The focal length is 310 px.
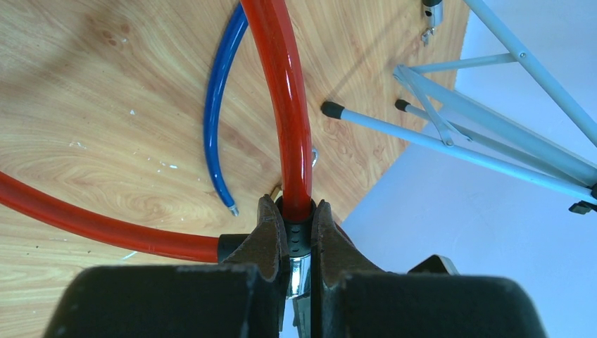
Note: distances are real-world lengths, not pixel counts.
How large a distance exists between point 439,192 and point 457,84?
11.42 inches

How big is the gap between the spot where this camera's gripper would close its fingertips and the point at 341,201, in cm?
54.8

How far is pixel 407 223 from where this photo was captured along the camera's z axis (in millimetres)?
806

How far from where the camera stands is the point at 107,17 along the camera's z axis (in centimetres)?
17.3

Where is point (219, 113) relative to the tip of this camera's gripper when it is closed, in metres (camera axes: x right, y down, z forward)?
(-0.073, -0.068, 0.117)

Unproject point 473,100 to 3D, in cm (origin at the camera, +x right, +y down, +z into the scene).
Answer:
(45.5, -19.2, 81.2)

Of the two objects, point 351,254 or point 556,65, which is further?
point 556,65

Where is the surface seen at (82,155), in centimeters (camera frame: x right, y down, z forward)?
(-15.6, -1.1, 21.1)

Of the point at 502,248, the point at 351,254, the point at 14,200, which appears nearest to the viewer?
the point at 351,254

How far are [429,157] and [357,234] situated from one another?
290 millimetres

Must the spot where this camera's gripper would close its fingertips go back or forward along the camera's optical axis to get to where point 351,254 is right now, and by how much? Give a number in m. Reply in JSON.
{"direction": "back", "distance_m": 0.065}

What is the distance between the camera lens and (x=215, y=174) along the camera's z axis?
12.16 inches

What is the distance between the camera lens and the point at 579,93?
0.57m

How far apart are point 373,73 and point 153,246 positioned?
0.38 metres

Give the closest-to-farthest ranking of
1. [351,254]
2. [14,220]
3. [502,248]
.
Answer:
[351,254] → [14,220] → [502,248]

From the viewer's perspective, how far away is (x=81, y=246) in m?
0.26

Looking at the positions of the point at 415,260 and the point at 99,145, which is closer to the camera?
the point at 99,145

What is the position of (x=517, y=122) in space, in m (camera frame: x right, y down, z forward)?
(0.538, -0.124, 0.761)

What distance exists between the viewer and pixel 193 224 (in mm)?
349

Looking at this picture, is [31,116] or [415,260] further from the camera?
[415,260]

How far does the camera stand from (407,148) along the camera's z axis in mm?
864

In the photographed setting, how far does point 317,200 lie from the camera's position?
1.885 feet

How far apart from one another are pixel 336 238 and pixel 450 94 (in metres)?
0.37

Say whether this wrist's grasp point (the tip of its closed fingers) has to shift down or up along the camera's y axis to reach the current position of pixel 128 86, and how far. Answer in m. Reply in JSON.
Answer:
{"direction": "up", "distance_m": 0.076}

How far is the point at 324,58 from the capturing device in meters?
0.34

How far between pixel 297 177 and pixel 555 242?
832 mm

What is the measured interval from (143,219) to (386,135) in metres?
0.48
